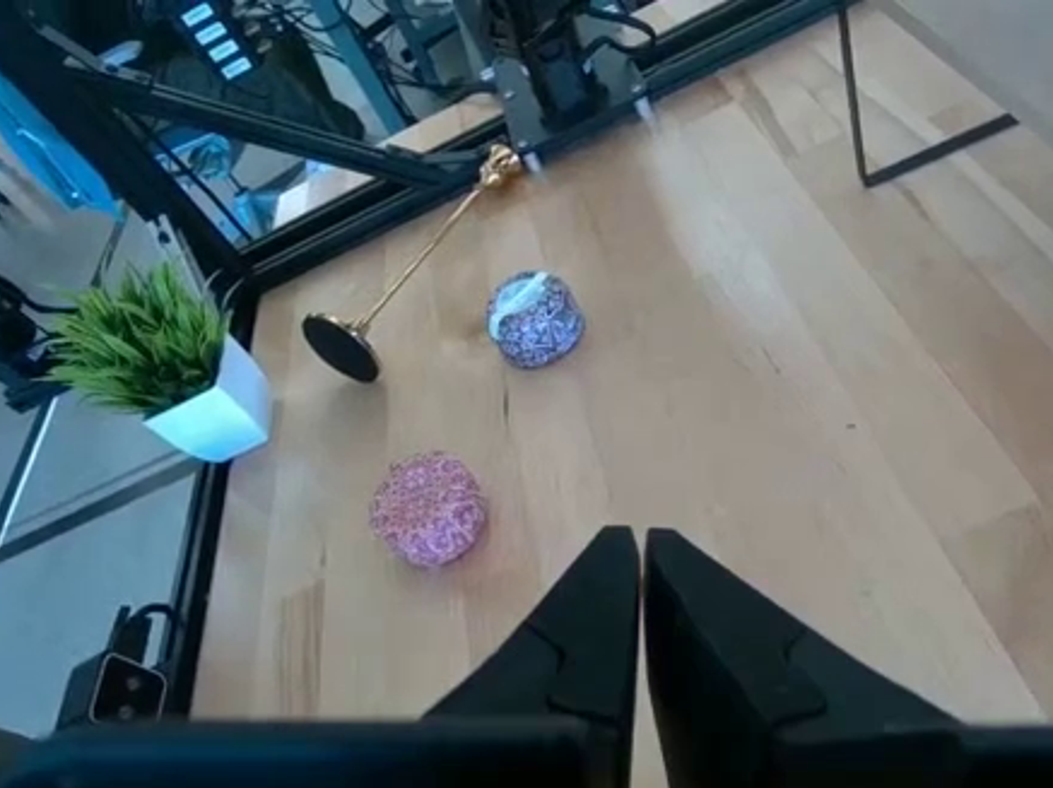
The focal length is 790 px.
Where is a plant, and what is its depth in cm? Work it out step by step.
Location: (138, 338)
Opposite edges: (124, 411), (153, 267)
Size in pixels = √((153 - 124)² + (411 - 267)²) = 147 px
Physical size ≈ 10.1 cm
Distance = focal length · physical size / size in pixels = 790 · 10.1 / 147 = 54.3 cm
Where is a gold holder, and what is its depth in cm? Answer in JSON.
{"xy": [338, 338], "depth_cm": 56.2}
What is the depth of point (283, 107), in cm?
199.1
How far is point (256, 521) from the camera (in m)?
0.545
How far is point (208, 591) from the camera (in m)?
0.532
